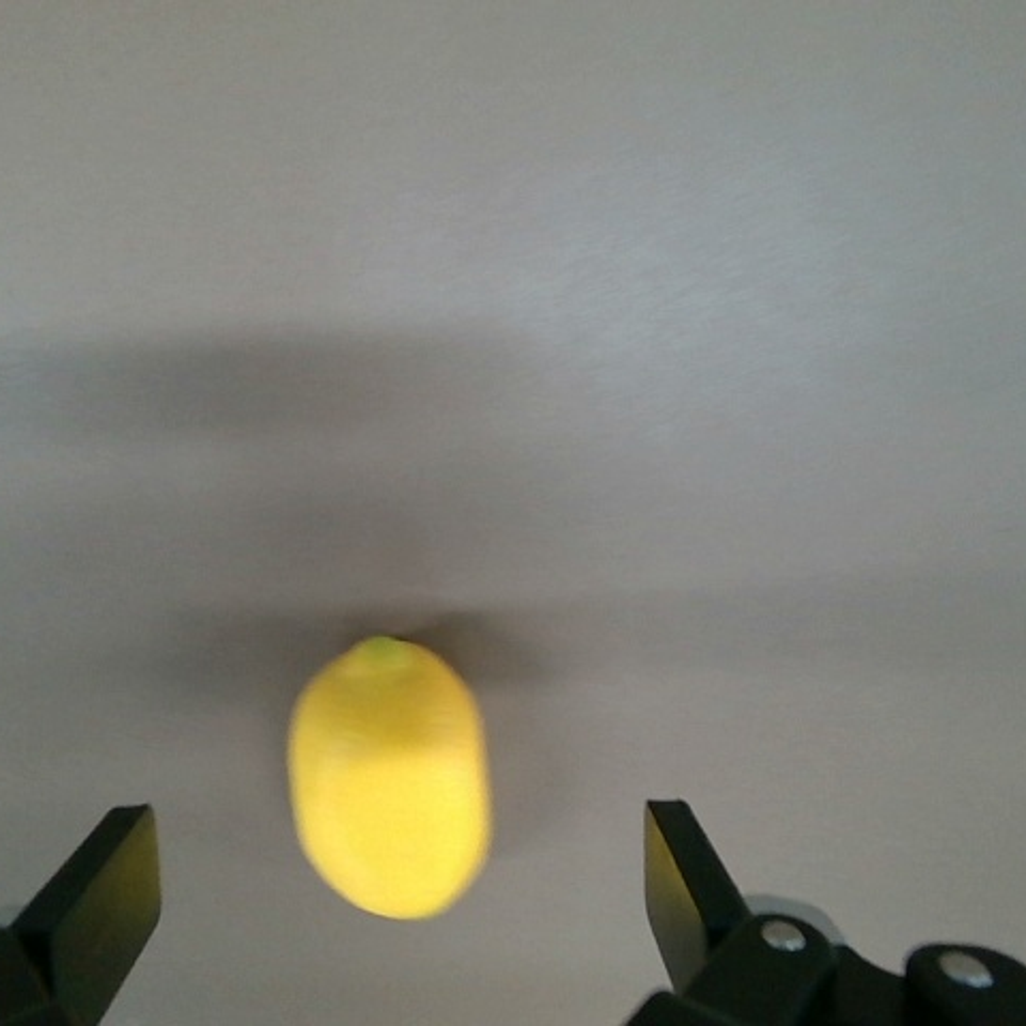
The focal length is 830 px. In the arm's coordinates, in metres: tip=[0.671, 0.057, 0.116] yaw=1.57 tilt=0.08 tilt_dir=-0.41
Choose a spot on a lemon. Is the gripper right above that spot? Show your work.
Lemon: at (390, 781)
Where the gripper would land: (429, 644)
Error right in the picture ≈ -0.009 m
Error up in the picture ≈ -0.028 m
Picture right, in the arm's axes = (cos(yaw), sin(yaw)) = (cos(1.57), sin(1.57)) = (0.001, 1.000)
Picture up, in the arm's axes = (-sin(yaw), cos(yaw)) = (-1.000, 0.001)
Move = error right · picture right + error up · picture up = -0.009 · (0.001, 1.000) + (-0.028) · (-1.000, 0.001) = (0.028, -0.009) m
New position = tip + move = (0.671, 0.057) + (0.028, -0.009) = (0.699, 0.048) m
Length of the move = √(0.028² + (-0.009)²) = 0.029 m
Lined up (within 0.02 m)? 0.029 ≥ 0.02, so no
